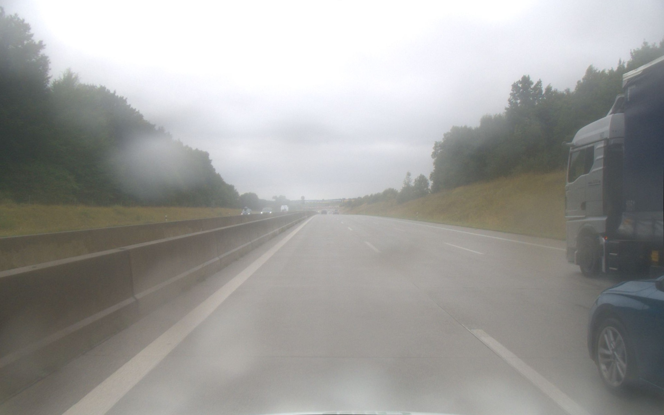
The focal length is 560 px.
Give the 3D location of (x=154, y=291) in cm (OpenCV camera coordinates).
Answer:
(-270, 122, 821)

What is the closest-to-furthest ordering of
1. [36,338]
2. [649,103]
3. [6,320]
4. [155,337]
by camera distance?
[6,320]
[36,338]
[155,337]
[649,103]

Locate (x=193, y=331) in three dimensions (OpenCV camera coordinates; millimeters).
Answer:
(-1777, 1491, 6885)

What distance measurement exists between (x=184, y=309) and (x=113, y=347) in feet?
6.94

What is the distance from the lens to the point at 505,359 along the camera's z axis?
18.9 feet

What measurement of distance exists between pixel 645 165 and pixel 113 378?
1024 centimetres

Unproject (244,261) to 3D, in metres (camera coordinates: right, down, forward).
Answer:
(-2.47, 1.46, 14.84)

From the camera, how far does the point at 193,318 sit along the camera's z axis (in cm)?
744

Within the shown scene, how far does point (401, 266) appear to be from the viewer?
1464 cm

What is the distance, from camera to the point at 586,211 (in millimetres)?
12910

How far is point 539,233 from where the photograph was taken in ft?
104

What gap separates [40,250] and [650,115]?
12194 mm

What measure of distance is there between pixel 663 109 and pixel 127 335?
947cm

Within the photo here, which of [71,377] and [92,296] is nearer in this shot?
[71,377]

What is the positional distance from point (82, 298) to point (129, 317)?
4.03 feet

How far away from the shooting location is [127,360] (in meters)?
5.52

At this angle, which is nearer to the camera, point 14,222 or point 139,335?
point 139,335

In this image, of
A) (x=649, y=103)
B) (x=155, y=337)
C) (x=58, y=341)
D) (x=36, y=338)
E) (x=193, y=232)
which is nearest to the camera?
(x=36, y=338)

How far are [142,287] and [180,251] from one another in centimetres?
182

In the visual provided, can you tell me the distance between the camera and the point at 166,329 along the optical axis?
6885 millimetres

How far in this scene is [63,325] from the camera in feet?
18.1

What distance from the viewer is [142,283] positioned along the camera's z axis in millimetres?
7940

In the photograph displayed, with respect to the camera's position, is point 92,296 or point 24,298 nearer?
point 24,298
